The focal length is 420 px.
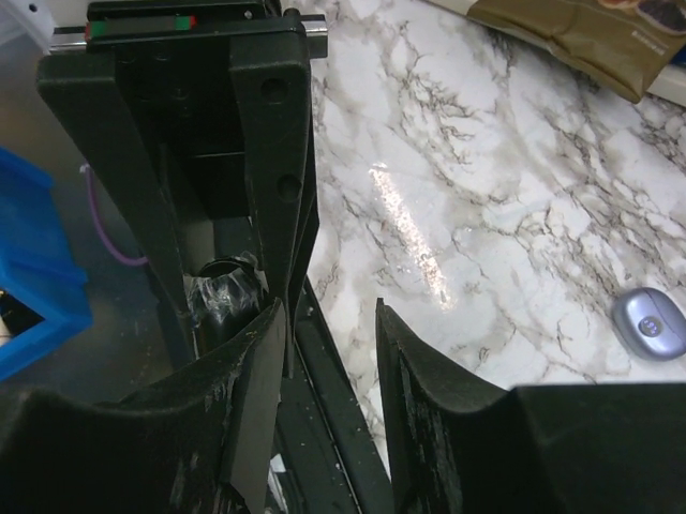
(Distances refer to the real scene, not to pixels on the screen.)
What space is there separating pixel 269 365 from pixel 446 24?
1.624 ft

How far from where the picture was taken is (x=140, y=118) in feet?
0.406

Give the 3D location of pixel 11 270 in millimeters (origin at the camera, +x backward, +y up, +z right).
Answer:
(-355, -9, -286)

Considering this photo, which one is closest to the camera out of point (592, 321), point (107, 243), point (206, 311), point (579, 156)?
point (206, 311)

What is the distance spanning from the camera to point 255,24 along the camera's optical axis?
116 mm

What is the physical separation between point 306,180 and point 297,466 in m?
0.308

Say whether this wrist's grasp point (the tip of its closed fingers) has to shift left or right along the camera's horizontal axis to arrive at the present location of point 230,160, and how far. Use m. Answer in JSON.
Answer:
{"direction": "left", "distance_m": 0.038}

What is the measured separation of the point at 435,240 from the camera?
0.417 metres

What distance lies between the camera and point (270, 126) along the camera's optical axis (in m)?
0.126

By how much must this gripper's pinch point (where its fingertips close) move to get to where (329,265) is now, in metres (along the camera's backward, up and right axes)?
(-0.278, 0.014, -0.010)

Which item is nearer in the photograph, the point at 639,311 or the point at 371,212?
the point at 639,311

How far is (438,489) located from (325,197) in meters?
0.400

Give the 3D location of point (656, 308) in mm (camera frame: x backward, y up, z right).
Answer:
(-347, -41, 259)

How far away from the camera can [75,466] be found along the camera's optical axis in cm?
4.0

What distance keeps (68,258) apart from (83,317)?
8.4 centimetres

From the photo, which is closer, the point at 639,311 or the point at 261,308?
the point at 261,308

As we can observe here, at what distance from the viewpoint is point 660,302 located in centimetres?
34.8

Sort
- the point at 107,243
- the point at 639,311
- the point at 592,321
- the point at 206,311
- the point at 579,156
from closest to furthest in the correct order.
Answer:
the point at 206,311 < the point at 639,311 < the point at 592,321 < the point at 579,156 < the point at 107,243

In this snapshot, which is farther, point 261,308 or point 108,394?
point 108,394

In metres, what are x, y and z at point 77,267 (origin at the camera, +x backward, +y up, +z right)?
(-0.446, -0.008, -0.287)

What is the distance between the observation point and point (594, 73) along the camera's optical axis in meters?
0.390

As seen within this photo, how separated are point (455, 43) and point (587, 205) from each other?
233mm

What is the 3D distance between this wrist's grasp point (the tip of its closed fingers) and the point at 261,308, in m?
0.025

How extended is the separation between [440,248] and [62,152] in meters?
0.466

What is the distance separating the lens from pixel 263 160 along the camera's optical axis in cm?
13.3

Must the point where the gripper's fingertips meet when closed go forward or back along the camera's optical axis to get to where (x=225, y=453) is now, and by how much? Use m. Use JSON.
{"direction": "back", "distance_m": 0.073}

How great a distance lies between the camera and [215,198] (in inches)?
7.11
